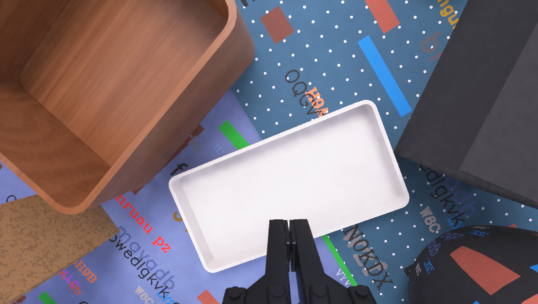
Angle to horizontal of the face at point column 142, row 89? 0°
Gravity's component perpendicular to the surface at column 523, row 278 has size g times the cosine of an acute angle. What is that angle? 90°
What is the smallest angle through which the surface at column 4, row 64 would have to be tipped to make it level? 90°
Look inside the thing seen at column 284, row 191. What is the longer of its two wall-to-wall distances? 13.3 cm
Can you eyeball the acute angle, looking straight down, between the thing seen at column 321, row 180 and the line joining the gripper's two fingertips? 21°
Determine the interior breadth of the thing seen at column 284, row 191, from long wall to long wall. 6.4 cm
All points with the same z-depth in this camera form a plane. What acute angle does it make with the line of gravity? 82°
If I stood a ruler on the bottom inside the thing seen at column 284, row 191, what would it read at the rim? 1.3 cm
